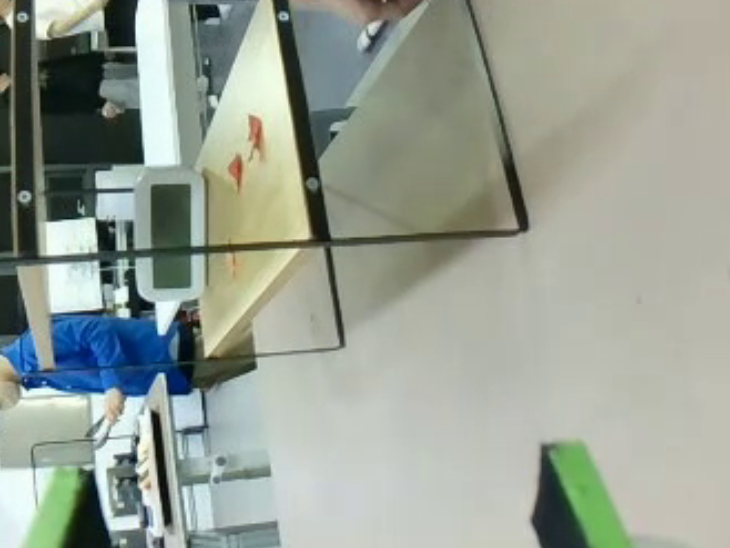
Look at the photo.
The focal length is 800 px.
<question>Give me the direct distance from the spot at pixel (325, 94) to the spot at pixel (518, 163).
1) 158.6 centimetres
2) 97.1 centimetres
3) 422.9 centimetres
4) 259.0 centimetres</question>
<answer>1</answer>
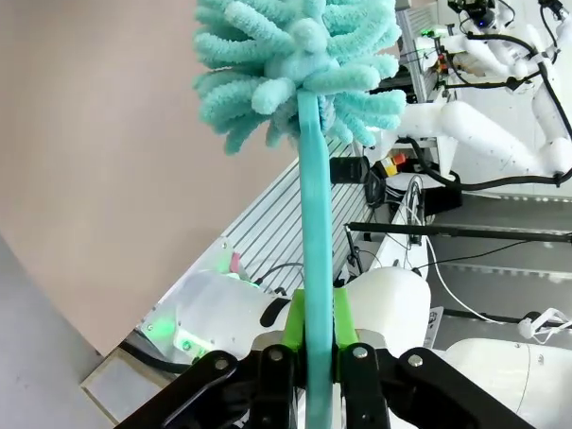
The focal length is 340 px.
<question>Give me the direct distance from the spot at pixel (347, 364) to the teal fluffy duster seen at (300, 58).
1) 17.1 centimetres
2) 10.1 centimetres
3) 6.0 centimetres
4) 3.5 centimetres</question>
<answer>2</answer>
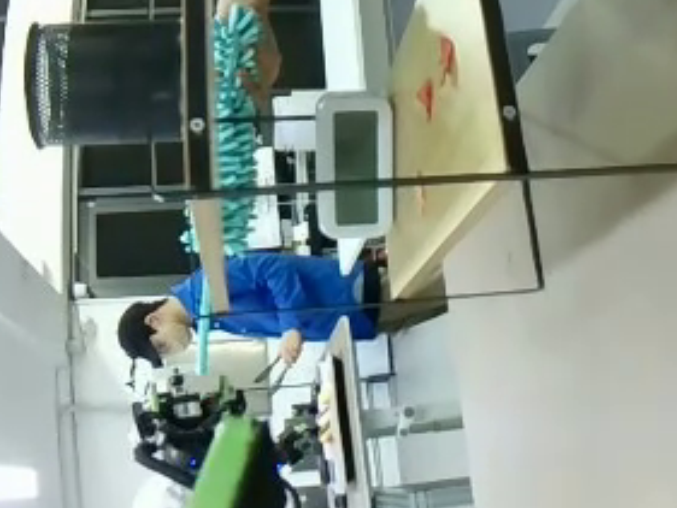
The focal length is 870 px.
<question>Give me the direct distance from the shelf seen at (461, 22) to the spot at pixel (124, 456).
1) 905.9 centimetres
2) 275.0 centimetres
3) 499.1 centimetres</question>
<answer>3</answer>
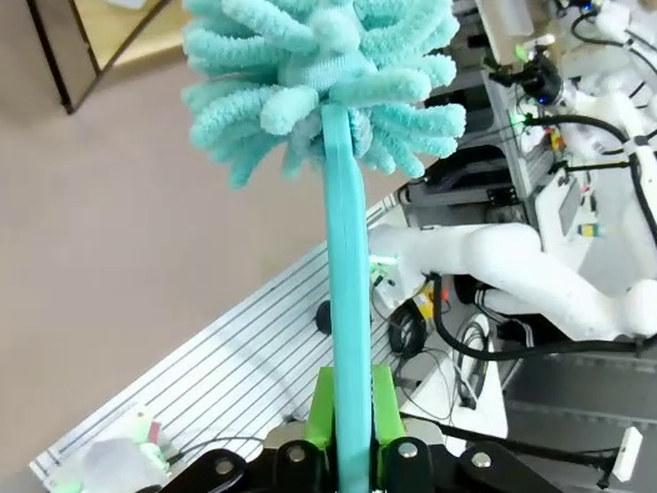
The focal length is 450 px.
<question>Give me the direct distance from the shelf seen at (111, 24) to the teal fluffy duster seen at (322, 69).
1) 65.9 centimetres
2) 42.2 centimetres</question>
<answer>2</answer>
